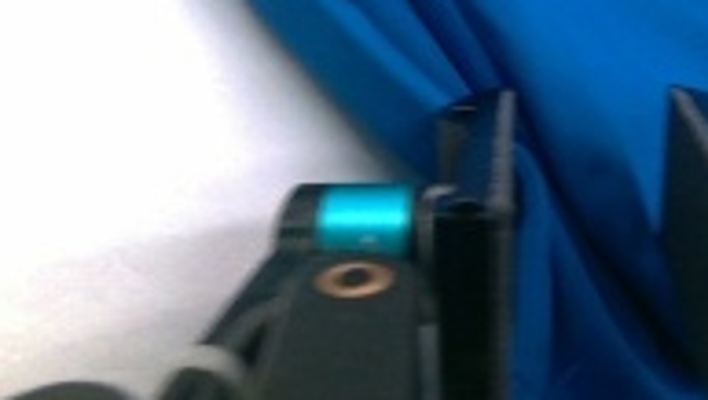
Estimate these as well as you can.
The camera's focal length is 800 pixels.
The spot at <640, 379> has a depth from the camera of 10.4 cm.
The spot at <350, 317> sits 6.8 cm from the camera.
Measured from the camera, the spot at <229, 20> is 10.8 cm away.
The range from the camera to the spot at <687, 255> is 9.1 cm.
Between the spot at <247, 16> and the spot at <45, 288>, the distance is 4.1 cm.
Of the spot at <387, 203> and the spot at <247, 16>, the one farther from the camera is the spot at <247, 16>.
